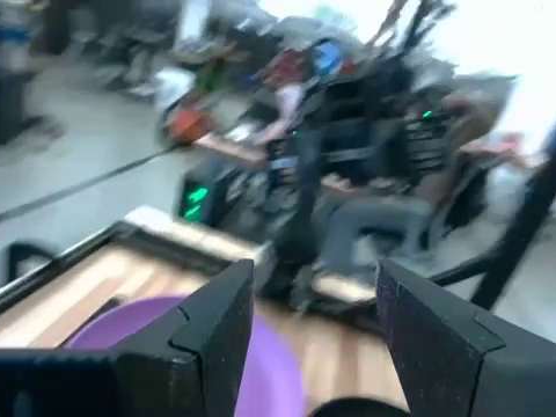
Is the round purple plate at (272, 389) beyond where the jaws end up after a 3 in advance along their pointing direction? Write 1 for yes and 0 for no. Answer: 1
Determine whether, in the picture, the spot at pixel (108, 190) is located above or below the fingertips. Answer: In the picture, the spot at pixel (108, 190) is above the fingertips.
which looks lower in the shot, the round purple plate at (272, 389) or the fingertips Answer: The round purple plate at (272, 389) is lower in the shot.
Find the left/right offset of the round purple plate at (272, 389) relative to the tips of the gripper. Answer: That's 2.3 cm to the left.
